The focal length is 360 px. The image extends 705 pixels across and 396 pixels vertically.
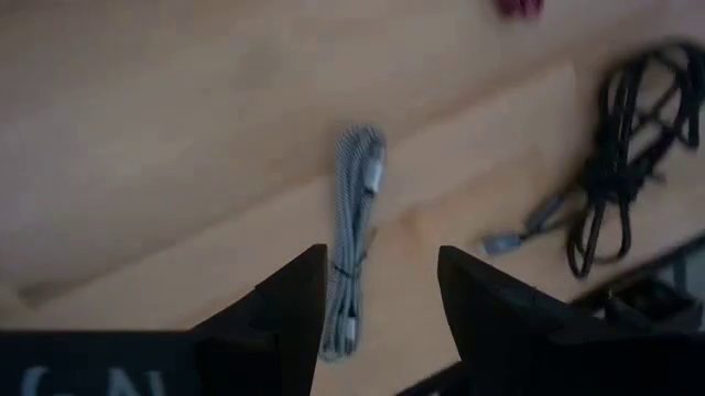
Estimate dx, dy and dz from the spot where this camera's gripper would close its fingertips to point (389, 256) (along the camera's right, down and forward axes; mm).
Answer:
(15, 21, 146)

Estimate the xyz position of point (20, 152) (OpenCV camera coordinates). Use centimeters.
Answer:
(-17.6, -2.6, 18.5)

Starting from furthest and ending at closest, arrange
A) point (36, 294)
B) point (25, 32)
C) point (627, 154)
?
point (627, 154) → point (36, 294) → point (25, 32)

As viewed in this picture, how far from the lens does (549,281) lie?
0.975 ft

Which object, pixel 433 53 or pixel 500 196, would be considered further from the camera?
pixel 500 196

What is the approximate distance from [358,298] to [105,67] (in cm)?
20.5

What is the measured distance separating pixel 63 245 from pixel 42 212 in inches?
0.85

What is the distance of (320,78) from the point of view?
20.7 cm

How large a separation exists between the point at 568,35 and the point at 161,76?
25.1 centimetres

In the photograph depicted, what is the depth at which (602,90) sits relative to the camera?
0.804 feet

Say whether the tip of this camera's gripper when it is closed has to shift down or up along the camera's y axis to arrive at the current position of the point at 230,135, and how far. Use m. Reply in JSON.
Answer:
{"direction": "up", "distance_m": 0.057}

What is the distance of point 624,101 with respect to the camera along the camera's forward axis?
23.7cm

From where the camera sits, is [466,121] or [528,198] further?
[528,198]

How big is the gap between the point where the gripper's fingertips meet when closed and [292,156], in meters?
0.13

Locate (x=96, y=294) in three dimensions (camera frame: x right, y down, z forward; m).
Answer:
(-0.159, 0.057, 0.218)

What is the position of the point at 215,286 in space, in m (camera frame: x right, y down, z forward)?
(-0.092, 0.056, 0.233)

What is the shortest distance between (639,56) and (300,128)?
0.23 metres

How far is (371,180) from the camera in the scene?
0.22 metres

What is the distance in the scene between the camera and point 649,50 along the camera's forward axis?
0.796ft

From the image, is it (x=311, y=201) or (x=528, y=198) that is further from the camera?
(x=528, y=198)

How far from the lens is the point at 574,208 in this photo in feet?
0.89

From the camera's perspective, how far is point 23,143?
0.605 feet

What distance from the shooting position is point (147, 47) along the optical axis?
0.600 feet

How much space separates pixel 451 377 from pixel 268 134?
254 mm

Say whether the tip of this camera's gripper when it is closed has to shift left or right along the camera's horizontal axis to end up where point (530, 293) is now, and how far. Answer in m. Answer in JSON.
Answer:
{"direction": "right", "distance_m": 0.026}

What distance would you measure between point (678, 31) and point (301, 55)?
26.3 cm

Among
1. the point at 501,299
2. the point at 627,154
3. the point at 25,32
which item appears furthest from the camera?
the point at 627,154
